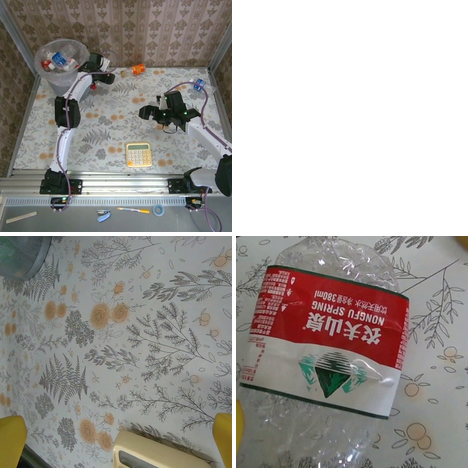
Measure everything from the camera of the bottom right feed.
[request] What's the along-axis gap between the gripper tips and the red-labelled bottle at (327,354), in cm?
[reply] 3.8cm
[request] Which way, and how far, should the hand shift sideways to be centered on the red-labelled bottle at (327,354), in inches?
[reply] 0.8in left
